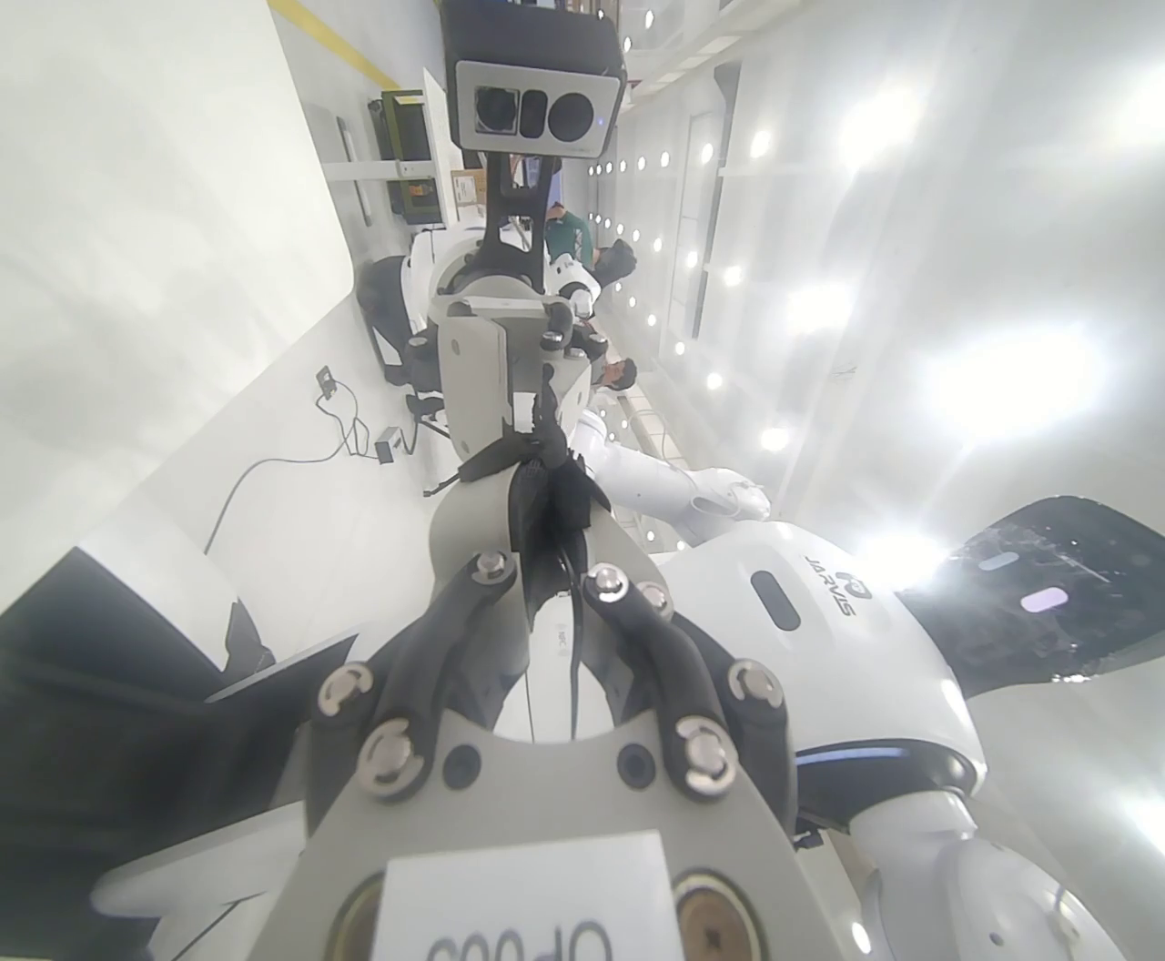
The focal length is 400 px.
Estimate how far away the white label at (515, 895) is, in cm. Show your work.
True span ≈ 3.3 cm
Opposite edges: (380, 895), (672, 895)
Apparent span = 672 - 380 = 292 px
Distance from the camera = focal length · true span / apparent span = 400 · 3.3 / 292 = 4.5 cm
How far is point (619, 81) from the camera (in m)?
0.151
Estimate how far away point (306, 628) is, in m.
1.501
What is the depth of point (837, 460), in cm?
435.9
